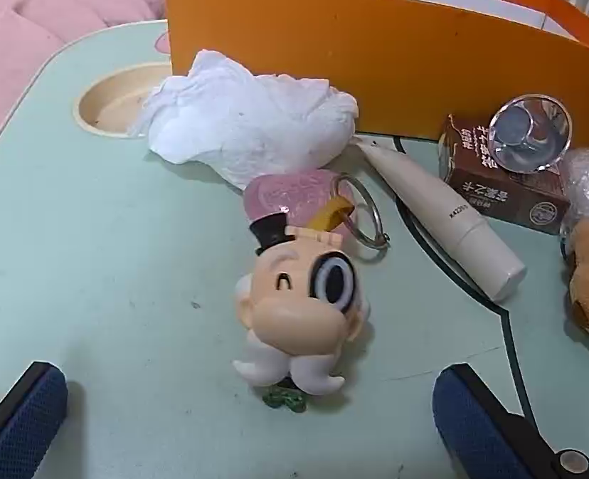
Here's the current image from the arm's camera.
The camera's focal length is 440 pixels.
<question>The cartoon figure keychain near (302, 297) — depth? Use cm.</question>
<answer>9.5</answer>
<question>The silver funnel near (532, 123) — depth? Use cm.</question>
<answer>14.6</answer>
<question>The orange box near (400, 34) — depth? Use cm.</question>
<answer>15.7</answer>
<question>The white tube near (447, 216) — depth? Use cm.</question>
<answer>14.2</answer>
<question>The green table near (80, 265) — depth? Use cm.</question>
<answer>13.6</answer>
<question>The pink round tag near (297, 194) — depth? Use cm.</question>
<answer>14.4</answer>
